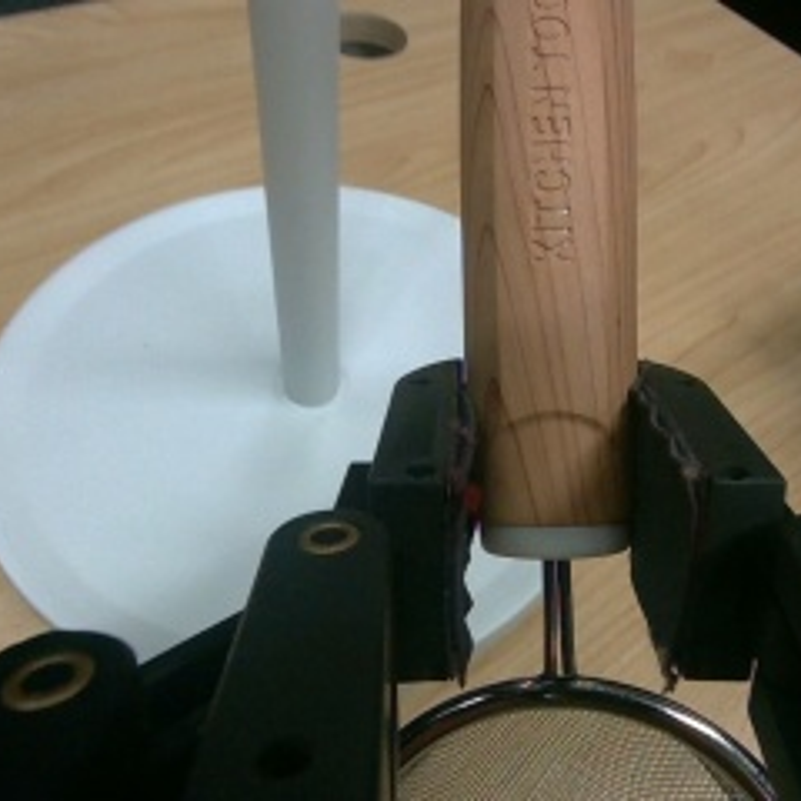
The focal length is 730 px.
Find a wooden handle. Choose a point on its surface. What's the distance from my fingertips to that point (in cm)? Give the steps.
Where the fingertips would meet: at (542, 413), depth ≈ 11.2 cm
Wooden handle: at (549, 48), depth ≈ 9.4 cm
Forward = object depth - fingertip depth = 9.4 - 11.2 = -1.8 cm
Right of the fingertips ≈ -0.1 cm
Down from the fingertips ≈ -4.8 cm
Distance = √(forward² + right² + down²) = √((-1.8)² + (-0.1)² + (-4.8)²) = 5.1 cm
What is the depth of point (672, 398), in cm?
9.4
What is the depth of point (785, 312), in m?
0.33
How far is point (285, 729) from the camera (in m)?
0.05
